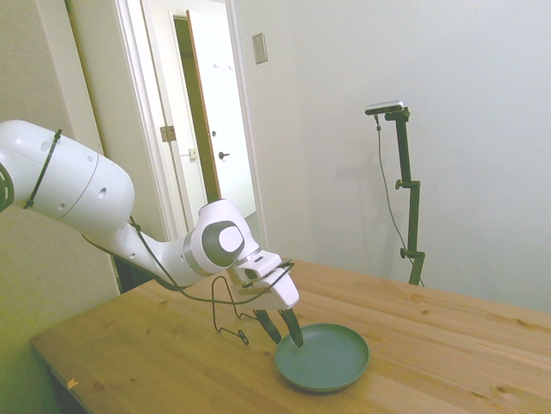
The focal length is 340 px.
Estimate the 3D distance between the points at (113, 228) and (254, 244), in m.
0.295
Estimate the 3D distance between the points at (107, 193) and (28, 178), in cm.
8.7
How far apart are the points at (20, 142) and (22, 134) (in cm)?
1.1
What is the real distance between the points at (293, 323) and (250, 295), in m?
0.114
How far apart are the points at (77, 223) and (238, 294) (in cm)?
41.0
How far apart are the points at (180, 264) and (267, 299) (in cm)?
19.4
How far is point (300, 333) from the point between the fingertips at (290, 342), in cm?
5.6
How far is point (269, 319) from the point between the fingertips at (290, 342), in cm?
6.9
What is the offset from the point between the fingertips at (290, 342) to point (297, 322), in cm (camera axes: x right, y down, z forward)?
1.2, -6.0, -4.2
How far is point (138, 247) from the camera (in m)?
0.605
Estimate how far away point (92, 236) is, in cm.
51.0
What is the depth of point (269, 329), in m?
0.769
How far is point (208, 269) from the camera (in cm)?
61.4
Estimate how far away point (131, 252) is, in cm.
59.2
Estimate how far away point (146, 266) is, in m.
0.625
